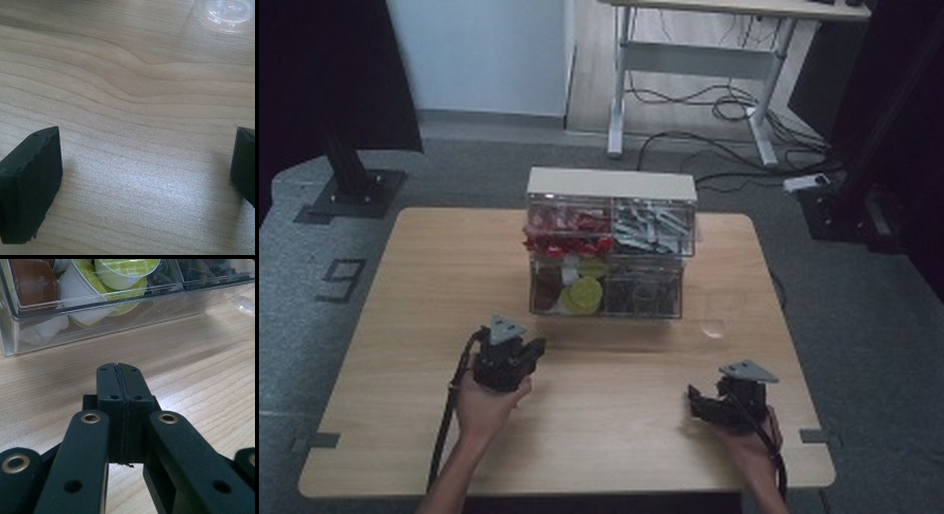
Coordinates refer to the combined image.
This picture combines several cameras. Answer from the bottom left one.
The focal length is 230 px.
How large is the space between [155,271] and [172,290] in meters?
0.021

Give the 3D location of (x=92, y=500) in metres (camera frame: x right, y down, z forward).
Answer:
(-0.007, 0.024, 0.047)

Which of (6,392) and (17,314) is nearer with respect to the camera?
(17,314)

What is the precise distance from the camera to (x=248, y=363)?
28.2 centimetres

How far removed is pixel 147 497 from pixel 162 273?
0.549ft

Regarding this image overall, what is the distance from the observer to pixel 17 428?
6.50 inches

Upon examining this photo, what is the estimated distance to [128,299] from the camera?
0.522 feet

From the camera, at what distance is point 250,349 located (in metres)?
0.298

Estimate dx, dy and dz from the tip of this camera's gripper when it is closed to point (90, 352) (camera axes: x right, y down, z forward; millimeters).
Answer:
(-33, -35, 114)

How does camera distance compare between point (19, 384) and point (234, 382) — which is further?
point (234, 382)

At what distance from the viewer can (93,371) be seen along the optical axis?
0.706 ft

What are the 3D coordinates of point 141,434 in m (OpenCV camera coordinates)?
(0.005, 0.018, 0.089)

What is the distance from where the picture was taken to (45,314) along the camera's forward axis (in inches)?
5.09

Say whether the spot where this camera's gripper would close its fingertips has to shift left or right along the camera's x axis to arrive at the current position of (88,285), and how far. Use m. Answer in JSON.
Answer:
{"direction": "left", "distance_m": 0.023}

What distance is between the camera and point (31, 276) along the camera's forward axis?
0.137 meters

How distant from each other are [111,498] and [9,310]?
13.6 cm

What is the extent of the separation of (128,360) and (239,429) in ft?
0.398

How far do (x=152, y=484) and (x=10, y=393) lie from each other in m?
0.148

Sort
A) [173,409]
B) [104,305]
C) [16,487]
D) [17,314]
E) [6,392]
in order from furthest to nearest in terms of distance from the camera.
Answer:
[173,409]
[6,392]
[104,305]
[17,314]
[16,487]

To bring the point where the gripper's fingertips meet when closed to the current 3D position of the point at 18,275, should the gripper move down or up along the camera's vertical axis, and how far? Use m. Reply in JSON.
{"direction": "up", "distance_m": 0.068}

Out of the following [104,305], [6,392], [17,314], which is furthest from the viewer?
[6,392]

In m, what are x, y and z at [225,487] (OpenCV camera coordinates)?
(0.022, 0.022, 0.054)

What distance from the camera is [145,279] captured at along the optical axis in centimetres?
17.1

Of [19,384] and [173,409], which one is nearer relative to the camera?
[19,384]

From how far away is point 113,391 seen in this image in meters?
0.093

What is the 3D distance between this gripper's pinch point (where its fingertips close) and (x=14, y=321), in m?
0.071

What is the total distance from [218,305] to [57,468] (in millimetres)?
344
